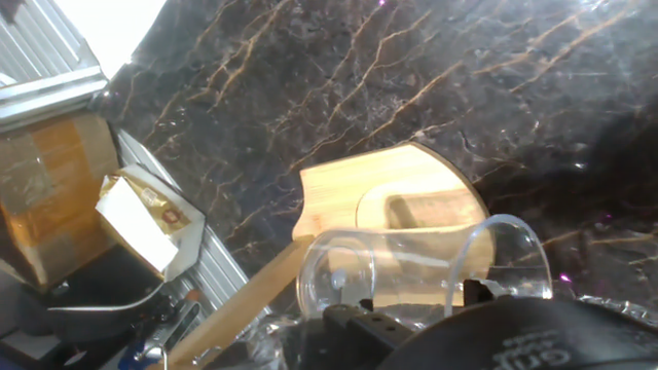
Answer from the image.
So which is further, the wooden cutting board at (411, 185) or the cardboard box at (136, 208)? the cardboard box
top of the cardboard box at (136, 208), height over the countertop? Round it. 7 cm
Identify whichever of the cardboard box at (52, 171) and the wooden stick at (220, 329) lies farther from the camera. the cardboard box
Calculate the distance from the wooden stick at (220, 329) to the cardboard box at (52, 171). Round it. 31 cm
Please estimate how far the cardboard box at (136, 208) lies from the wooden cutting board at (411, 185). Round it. 32 cm
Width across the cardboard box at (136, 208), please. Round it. 8 cm
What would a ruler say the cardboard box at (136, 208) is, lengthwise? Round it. 14 cm
